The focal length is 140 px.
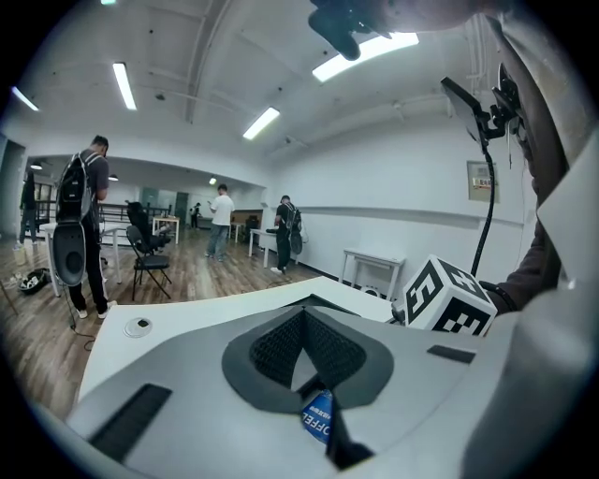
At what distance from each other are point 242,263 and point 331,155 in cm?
306.2

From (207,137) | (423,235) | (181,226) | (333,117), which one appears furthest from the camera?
(181,226)

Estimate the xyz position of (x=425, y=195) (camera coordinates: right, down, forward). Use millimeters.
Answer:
(1781, -612, 1617)

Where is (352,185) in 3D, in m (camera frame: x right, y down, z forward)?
(0.940, -0.966, 2.473)

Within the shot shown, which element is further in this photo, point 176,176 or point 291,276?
point 176,176

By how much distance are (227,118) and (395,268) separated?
4.474m

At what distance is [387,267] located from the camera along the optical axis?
165.0 cm

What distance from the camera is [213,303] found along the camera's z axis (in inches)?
13.33

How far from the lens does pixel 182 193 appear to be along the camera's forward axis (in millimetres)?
4466

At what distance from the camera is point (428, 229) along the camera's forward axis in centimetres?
164.2

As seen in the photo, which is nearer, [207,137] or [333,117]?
[333,117]

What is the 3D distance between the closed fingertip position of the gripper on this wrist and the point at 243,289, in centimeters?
206.1

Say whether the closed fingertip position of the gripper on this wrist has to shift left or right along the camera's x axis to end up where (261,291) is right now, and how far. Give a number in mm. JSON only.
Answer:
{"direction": "left", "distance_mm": 148}

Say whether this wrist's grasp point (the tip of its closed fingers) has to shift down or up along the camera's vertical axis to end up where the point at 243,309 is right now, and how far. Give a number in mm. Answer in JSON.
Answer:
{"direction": "down", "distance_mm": 144}

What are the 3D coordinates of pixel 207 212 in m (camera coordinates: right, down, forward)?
(-3.876, -1.006, 5.132)

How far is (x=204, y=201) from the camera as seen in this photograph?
16.289ft

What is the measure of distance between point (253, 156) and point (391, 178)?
3.859 metres

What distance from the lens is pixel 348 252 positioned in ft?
6.454

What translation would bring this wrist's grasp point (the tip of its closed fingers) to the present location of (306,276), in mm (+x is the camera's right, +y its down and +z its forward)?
(86, 749, 2719)

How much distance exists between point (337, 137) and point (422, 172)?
1897 mm

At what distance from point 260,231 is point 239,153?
248.5cm

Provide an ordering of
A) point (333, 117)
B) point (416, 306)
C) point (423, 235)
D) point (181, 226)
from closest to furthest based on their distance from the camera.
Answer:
1. point (416, 306)
2. point (423, 235)
3. point (333, 117)
4. point (181, 226)

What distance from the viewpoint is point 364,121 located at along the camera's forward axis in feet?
6.791

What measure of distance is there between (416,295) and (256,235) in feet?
17.073

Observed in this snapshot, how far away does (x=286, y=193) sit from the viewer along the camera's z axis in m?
3.842

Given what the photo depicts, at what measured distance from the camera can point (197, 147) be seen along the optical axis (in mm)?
2829

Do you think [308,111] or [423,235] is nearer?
[423,235]
